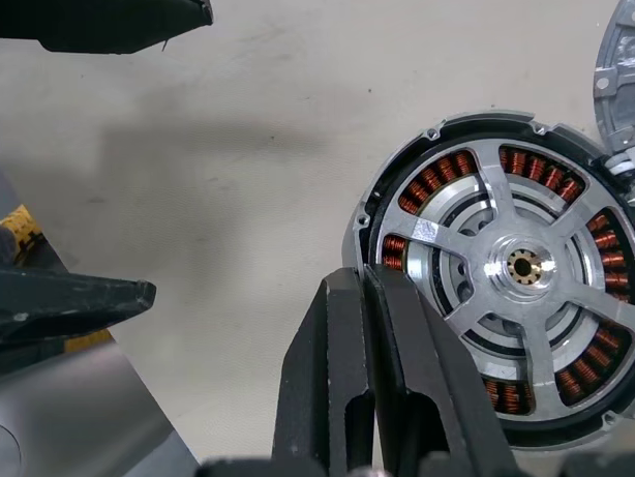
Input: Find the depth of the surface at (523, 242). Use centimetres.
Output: 10.5 centimetres
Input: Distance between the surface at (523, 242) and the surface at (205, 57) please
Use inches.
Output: 6.3 inches
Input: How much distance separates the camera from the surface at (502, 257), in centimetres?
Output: 10.4 centimetres
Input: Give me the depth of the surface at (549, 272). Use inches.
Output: 4.1 inches
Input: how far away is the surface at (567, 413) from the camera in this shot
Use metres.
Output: 0.099 metres
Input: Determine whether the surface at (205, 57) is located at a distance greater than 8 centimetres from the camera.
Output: yes
